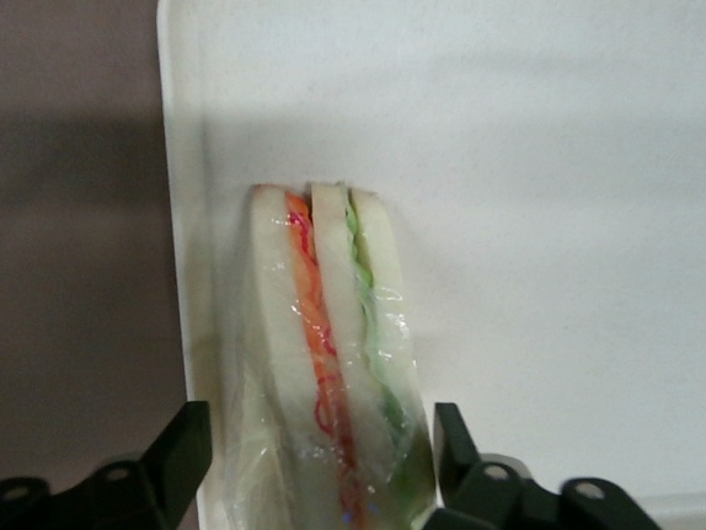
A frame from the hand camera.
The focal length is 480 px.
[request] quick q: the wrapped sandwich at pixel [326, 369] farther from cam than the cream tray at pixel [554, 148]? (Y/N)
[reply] N
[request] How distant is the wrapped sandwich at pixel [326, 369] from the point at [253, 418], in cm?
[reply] 2.7
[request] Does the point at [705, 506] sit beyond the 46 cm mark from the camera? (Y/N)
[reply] N
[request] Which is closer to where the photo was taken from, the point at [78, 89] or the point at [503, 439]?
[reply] point at [78, 89]
